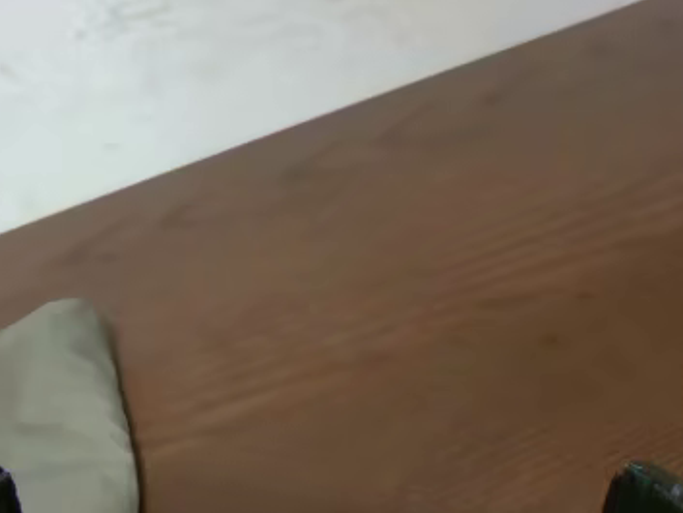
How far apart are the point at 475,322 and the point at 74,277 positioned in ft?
1.008

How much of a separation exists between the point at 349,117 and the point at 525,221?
25.3cm

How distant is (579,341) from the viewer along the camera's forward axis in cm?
33.0

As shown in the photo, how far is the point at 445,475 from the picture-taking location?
27.9 cm

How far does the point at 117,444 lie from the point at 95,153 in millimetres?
343

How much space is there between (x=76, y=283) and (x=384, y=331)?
0.251 m

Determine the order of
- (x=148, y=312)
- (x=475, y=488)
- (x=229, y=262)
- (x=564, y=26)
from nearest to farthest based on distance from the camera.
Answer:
(x=475, y=488) → (x=148, y=312) → (x=229, y=262) → (x=564, y=26)

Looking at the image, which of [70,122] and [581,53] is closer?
[70,122]

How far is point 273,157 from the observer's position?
58.0cm

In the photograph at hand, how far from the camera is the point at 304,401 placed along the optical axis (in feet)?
1.081

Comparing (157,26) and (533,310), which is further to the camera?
(157,26)

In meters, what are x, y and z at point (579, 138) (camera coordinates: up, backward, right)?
(0.092, -0.502, 0.185)

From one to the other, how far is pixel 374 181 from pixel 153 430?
0.268 metres

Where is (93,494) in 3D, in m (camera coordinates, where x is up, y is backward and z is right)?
(-0.109, -0.278, -0.113)

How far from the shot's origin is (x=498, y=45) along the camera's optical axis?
67.9cm

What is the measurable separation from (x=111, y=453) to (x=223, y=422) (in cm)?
5.8

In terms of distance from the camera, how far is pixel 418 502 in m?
0.271

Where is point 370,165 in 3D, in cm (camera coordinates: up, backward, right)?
(7.6, -53.0, 2.4)

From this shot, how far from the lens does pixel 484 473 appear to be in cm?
27.7

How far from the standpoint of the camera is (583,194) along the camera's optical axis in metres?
0.439

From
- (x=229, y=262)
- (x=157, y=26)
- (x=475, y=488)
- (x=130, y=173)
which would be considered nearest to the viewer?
(x=475, y=488)

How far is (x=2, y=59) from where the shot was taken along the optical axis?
19.85 inches

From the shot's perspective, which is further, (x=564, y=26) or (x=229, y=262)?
(x=564, y=26)
